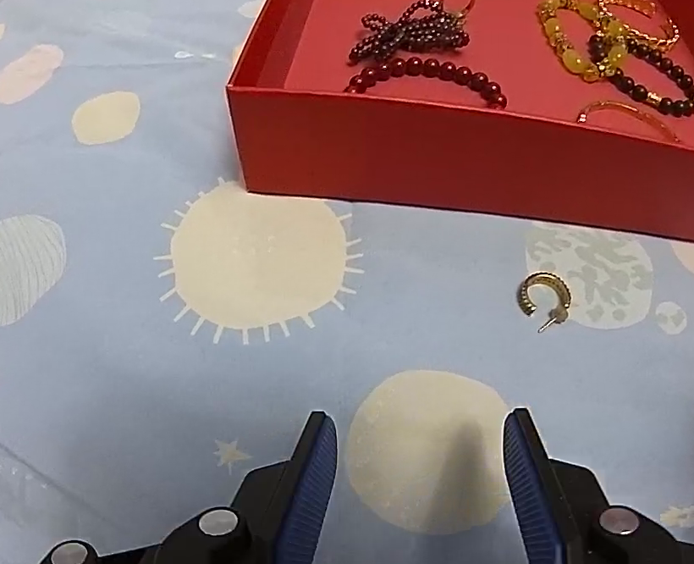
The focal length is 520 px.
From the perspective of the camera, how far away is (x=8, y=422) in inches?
5.50

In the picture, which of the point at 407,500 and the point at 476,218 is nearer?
the point at 407,500

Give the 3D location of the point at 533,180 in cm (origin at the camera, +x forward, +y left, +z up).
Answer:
(16.3, -6.1, 3.4)

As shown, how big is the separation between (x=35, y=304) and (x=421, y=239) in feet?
0.458

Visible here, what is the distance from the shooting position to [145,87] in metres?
0.218

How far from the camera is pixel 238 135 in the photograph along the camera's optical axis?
160 millimetres

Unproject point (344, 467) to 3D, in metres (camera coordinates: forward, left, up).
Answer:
(0.139, 0.001, -0.052)

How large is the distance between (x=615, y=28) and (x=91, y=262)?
0.281 meters

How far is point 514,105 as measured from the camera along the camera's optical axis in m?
0.215

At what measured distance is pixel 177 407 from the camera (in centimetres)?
14.6

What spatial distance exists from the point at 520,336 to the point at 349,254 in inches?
2.44

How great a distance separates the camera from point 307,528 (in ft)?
0.299

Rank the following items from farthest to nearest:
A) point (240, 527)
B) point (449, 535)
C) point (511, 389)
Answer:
point (511, 389), point (449, 535), point (240, 527)

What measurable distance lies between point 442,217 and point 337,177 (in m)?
0.040

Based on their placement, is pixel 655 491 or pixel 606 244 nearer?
pixel 655 491

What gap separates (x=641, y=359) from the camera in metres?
0.154

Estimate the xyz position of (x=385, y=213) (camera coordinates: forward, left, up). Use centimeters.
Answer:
(18.3, -1.3, 2.4)

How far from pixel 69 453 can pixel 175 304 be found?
0.194 ft

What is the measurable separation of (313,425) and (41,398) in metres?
0.097

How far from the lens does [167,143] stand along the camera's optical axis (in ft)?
0.654

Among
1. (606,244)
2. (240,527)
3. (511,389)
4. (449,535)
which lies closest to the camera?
(240,527)

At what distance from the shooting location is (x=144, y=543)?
4.92 inches
